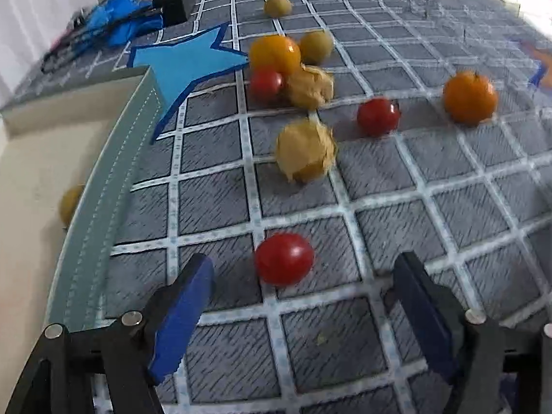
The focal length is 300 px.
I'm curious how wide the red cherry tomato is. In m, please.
0.023

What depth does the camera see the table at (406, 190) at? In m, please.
0.143

